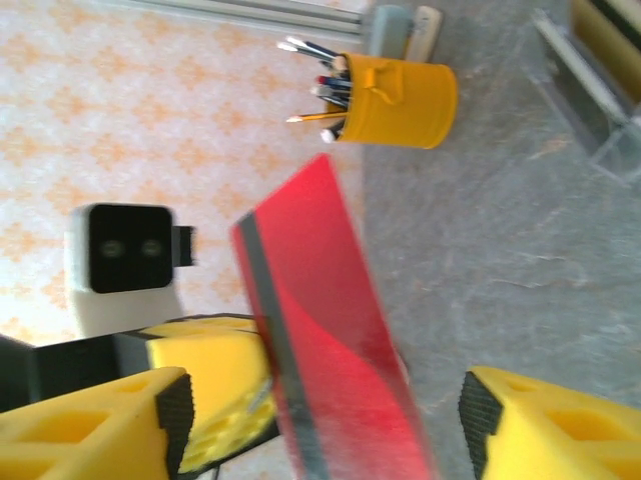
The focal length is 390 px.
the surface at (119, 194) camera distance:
0.61 m
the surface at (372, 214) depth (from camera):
0.62 m
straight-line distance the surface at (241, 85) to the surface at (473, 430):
0.68 m
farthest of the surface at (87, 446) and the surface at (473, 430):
the surface at (473, 430)
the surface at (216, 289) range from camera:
0.65 m
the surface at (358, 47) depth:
0.72 m
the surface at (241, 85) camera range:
0.67 m
